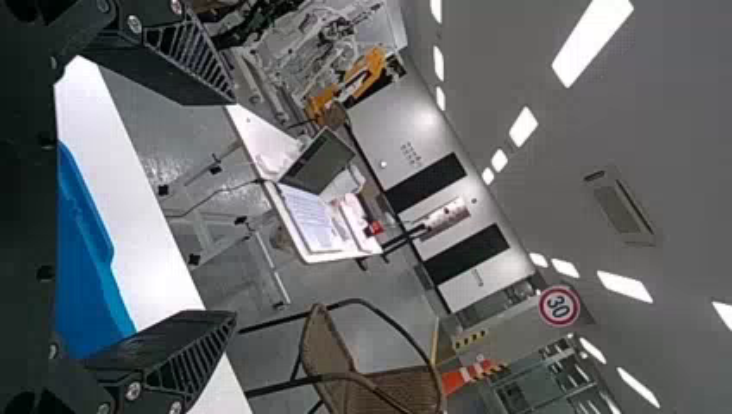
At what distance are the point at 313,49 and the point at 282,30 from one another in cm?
46.9

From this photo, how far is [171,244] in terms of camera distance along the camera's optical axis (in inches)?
19.59

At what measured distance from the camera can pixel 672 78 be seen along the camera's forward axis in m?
2.28

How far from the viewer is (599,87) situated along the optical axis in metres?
3.03

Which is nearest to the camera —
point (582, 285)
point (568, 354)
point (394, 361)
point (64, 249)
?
point (64, 249)

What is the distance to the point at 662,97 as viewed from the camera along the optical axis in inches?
96.50

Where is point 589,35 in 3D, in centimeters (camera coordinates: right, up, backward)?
(156.1, 122.1, -266.7)

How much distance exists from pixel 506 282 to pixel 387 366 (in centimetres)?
641.6

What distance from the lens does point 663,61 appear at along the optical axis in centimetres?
228.1

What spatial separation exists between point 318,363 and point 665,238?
3.38m

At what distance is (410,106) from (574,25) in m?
6.03

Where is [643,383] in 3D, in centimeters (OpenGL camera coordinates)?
(440.2, -290.5, -603.6)

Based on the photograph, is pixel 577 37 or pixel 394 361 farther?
pixel 394 361

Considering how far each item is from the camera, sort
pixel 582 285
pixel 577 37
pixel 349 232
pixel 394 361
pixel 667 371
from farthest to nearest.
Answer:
pixel 582 285 > pixel 667 371 > pixel 394 361 > pixel 577 37 > pixel 349 232

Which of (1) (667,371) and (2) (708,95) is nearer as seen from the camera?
(2) (708,95)

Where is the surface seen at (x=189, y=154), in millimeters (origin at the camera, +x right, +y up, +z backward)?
(-1099, 307, -2246)

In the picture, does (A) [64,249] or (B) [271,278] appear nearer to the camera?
(A) [64,249]

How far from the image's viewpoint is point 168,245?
48.9cm

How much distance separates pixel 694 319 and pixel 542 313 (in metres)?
1.35

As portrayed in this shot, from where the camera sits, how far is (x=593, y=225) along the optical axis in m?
4.65

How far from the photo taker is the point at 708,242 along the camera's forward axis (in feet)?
9.14

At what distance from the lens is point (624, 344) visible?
5.95 metres

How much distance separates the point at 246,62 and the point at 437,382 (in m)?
4.07
